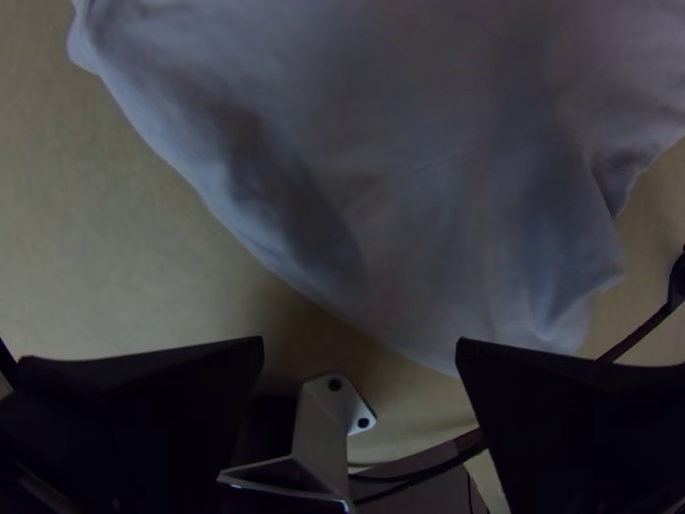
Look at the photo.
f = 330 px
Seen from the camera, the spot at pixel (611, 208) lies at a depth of 14 centimetres.
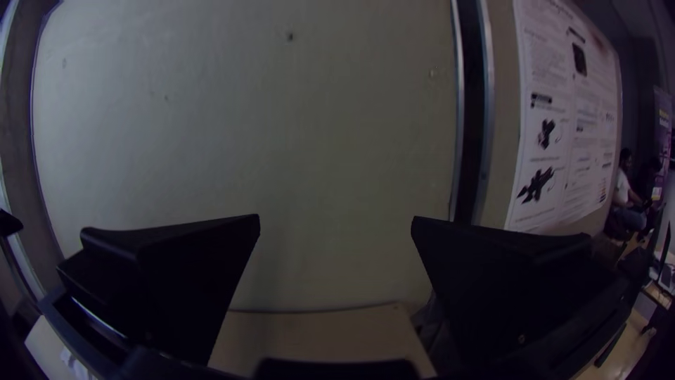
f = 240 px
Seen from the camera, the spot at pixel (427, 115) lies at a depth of 49 centimetres.
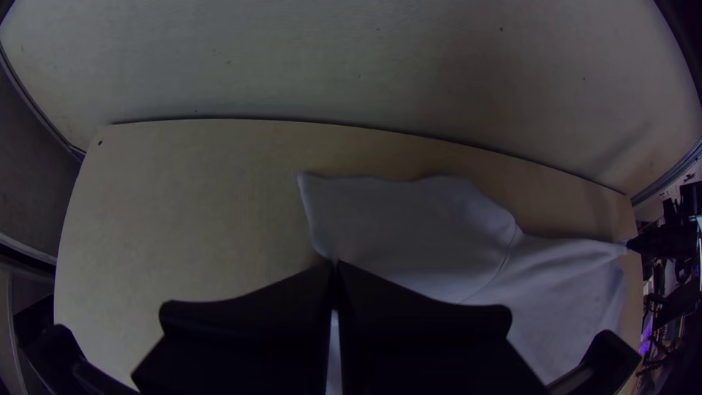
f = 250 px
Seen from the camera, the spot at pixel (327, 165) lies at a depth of 23 centimetres.
